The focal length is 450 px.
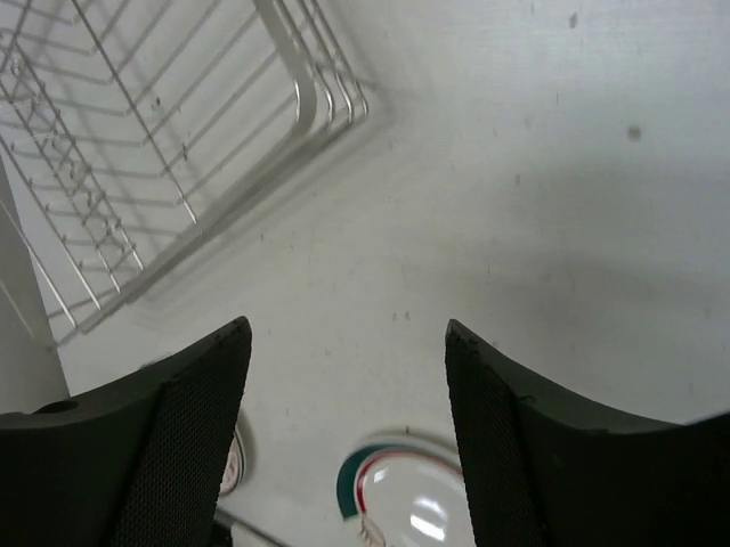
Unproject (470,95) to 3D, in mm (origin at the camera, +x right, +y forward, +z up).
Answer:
(64, 271, 113)

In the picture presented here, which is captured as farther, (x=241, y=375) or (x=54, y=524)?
(x=241, y=375)

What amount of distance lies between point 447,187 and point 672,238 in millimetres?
132

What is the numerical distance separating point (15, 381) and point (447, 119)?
0.806 metres

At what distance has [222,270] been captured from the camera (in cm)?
43.6

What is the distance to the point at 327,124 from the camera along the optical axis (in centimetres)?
32.5

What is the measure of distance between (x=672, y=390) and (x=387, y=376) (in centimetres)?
20.1

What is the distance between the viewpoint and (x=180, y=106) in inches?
15.43

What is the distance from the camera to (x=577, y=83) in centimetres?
24.3

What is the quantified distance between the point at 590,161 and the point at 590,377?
0.457 feet

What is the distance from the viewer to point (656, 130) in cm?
23.2

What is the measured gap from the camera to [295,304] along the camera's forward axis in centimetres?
40.2

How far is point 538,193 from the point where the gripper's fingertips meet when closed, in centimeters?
17.9

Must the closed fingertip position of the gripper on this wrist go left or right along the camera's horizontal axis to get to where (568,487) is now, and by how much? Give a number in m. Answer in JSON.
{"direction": "right", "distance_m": 0.034}

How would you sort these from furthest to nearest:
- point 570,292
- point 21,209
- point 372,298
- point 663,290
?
1. point 21,209
2. point 372,298
3. point 570,292
4. point 663,290

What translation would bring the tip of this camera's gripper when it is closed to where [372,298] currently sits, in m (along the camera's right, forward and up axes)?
(0.012, 0.208, 0.002)

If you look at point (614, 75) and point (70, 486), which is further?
point (614, 75)

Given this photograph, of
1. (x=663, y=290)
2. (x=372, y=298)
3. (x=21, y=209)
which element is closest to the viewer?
(x=663, y=290)

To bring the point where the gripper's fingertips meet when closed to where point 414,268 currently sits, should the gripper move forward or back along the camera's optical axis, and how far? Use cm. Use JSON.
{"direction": "forward", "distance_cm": 18.0}

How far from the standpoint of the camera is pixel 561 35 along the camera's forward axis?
23.9 cm

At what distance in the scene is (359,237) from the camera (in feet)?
1.131

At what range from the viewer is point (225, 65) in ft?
1.161

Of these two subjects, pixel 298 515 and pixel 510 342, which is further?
pixel 298 515

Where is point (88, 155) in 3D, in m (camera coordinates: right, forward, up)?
(-0.302, 0.482, 0.136)

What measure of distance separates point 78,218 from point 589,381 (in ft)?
1.861

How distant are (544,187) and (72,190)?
519mm

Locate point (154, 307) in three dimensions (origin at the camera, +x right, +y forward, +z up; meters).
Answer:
(-0.244, 0.514, -0.031)
